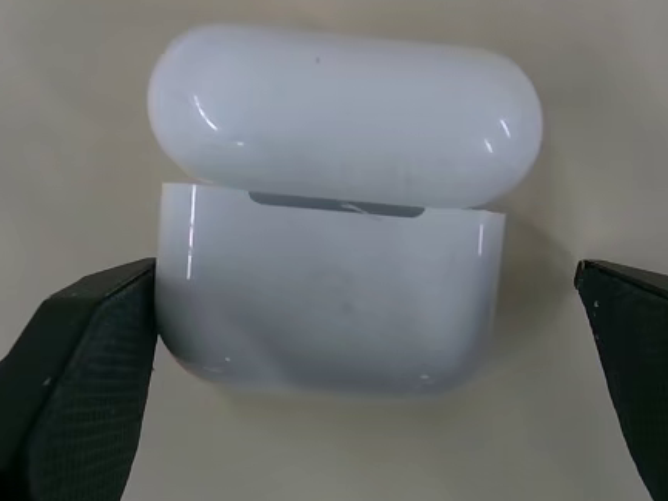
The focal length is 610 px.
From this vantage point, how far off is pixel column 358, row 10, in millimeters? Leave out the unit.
104
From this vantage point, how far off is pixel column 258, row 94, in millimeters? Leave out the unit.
76
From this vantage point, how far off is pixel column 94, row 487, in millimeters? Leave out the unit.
69
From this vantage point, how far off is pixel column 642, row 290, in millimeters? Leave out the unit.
81
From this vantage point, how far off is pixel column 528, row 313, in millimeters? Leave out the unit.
104
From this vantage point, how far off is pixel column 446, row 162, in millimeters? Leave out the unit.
76
